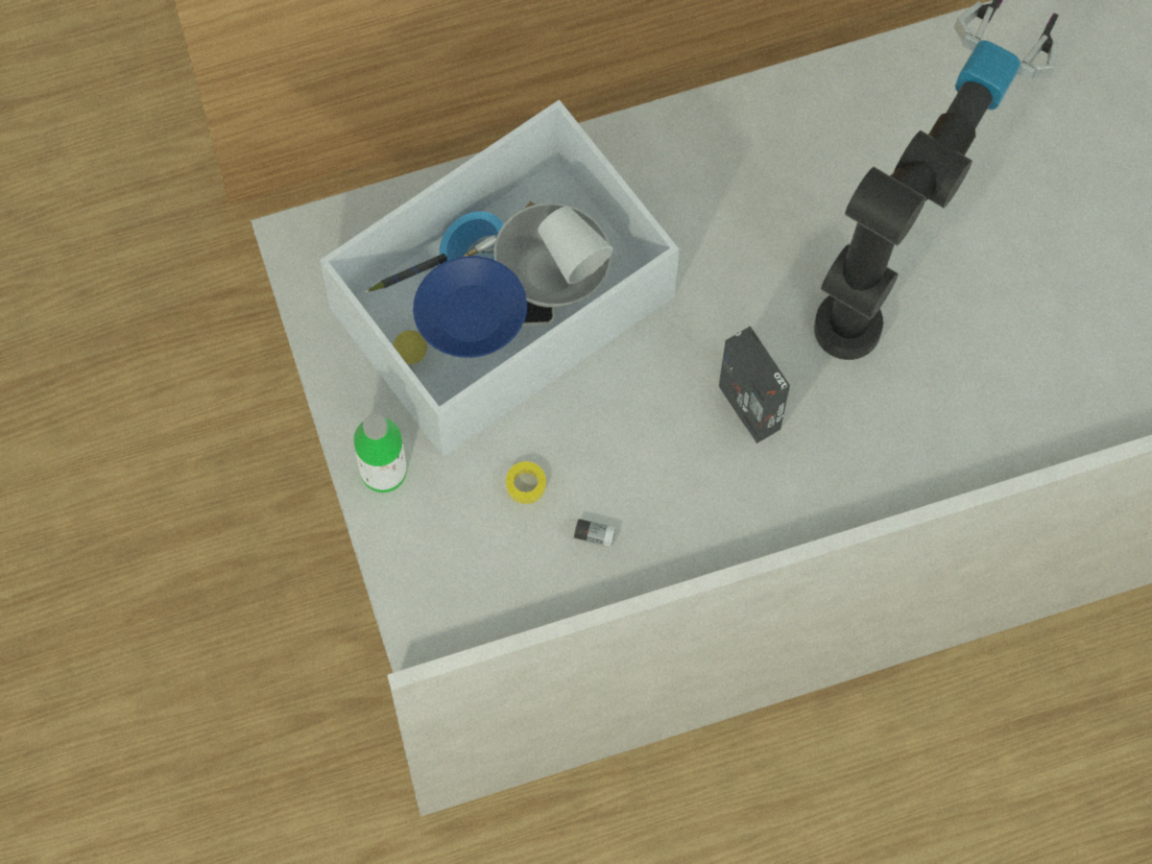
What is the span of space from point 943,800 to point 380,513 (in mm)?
1096

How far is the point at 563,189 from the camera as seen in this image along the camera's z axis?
160.32 inches

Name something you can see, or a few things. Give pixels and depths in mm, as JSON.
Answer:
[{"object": "ball", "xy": [410, 347], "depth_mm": 3953}, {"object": "bottle", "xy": [380, 453], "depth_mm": 3804}]

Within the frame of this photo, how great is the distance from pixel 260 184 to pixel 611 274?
95.4cm

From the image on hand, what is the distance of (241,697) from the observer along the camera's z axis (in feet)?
14.992

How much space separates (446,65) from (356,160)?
0.968ft

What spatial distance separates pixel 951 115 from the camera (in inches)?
146.81

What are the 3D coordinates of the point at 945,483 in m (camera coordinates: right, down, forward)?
(0.483, 0.067, 3.945)

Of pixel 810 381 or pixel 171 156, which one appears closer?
pixel 810 381

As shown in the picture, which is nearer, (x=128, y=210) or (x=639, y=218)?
(x=639, y=218)

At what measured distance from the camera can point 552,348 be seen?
386.8 cm

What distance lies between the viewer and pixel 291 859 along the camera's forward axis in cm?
449.1

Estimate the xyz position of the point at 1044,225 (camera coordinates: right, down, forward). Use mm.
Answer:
(631, -279, 4061)

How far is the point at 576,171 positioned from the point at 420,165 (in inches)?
33.41

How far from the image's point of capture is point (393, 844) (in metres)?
4.499

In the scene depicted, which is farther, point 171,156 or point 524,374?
point 171,156

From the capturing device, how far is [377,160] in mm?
4850

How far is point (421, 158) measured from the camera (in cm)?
485.2
